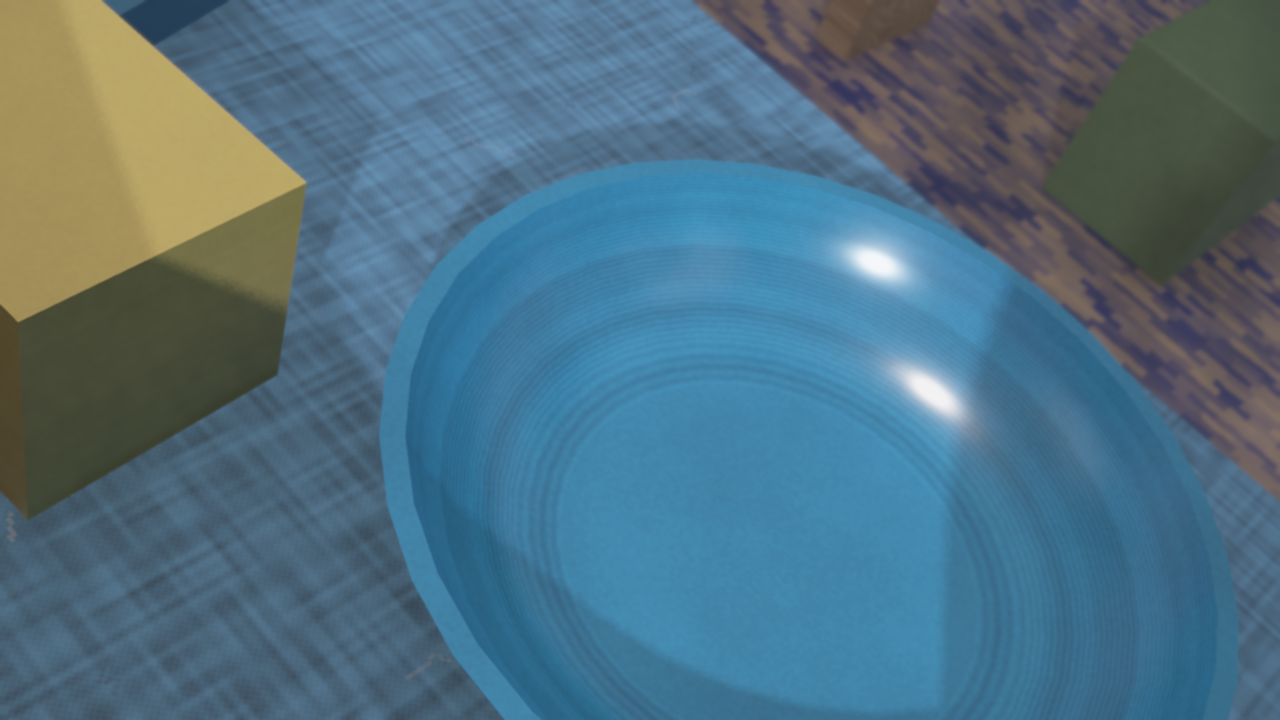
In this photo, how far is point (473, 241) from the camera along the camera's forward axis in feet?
0.633

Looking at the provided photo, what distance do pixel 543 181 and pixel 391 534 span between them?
0.248 feet

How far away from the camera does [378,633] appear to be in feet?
0.588

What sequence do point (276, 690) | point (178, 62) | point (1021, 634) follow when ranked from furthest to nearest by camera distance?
point (178, 62) > point (1021, 634) > point (276, 690)

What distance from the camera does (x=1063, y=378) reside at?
0.216 metres

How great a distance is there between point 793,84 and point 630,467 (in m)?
1.752

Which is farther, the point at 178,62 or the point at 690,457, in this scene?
the point at 178,62

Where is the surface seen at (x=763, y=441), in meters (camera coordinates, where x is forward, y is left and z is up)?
(0.212, -0.018, -0.012)

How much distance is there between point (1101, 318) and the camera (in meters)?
1.764

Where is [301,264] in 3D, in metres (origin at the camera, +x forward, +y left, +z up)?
(0.215, 0.050, 0.014)

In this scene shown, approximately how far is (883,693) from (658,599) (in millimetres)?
32

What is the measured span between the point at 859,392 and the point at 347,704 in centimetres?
9.1

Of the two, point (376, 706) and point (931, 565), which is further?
point (931, 565)

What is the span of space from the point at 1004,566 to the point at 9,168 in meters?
0.139

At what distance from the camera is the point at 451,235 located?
227 mm

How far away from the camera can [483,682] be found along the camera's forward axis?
0.152 meters

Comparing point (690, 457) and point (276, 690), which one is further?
point (690, 457)

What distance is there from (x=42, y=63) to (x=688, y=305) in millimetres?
94

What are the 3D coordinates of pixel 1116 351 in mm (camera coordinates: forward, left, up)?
(1732, -565, 10)

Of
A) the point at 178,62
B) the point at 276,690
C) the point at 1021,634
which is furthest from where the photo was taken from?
the point at 178,62

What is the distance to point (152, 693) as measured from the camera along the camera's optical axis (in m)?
0.167

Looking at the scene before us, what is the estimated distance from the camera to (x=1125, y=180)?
1.811 meters

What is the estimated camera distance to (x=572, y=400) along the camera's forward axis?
20.5 cm
